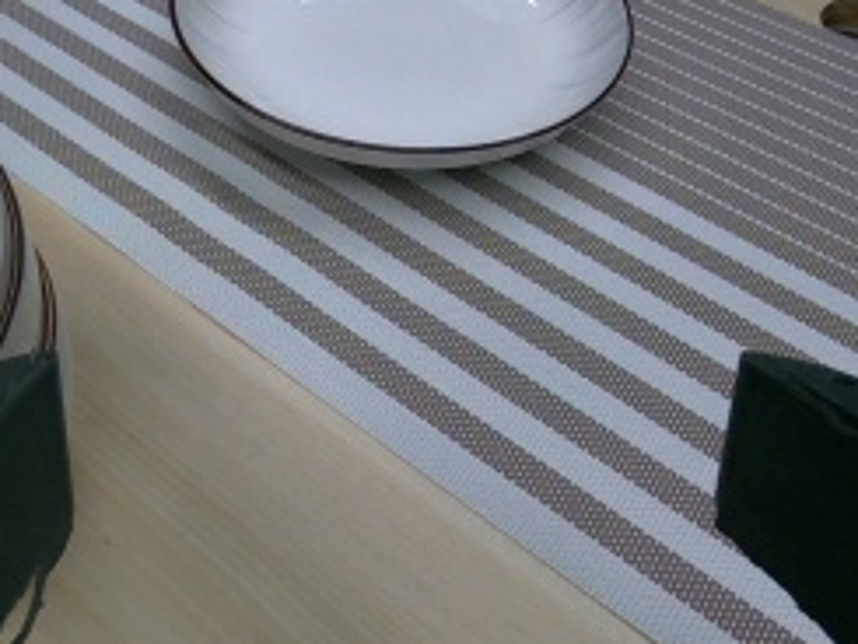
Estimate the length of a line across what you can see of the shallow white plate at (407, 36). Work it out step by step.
True size ≈ 17.3 cm
Edges: (180, 40), (628, 40)
Apparent size = 628 - 180 = 448 px
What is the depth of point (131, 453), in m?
0.23
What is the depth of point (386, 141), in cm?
29.1
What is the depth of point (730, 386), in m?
0.24
